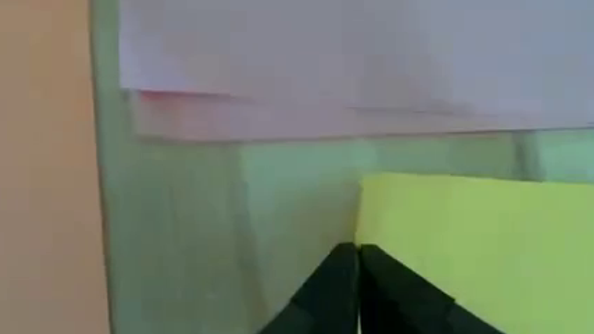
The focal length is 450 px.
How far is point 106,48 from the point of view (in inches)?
5.32

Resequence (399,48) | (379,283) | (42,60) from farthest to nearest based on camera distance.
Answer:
(399,48) → (42,60) → (379,283)

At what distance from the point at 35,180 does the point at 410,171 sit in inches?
4.67

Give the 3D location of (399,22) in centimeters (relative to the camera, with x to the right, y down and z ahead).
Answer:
(3.8, -5.3, 16.9)

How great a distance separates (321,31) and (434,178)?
0.067m

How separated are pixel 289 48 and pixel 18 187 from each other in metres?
0.090

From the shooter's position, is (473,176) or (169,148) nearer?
(169,148)

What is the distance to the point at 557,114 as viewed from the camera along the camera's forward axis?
190mm

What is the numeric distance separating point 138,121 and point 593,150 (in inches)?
7.39

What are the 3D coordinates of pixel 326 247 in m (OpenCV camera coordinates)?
(0.010, 0.027, 0.149)

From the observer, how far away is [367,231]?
155mm

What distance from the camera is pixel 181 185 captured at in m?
0.137

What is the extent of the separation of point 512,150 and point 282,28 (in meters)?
0.104

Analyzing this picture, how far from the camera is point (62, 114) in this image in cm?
12.9

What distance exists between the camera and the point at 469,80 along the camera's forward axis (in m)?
0.177

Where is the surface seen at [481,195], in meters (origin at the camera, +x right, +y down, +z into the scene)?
(0.072, 0.011, 0.173)

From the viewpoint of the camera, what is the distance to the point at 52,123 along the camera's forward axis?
128mm

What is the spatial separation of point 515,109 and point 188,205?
135 millimetres

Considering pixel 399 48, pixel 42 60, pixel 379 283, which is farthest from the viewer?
pixel 399 48

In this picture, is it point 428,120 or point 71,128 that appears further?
point 428,120

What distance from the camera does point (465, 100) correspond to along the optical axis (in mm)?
175

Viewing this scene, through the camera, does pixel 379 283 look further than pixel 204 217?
No

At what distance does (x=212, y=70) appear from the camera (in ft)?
0.474
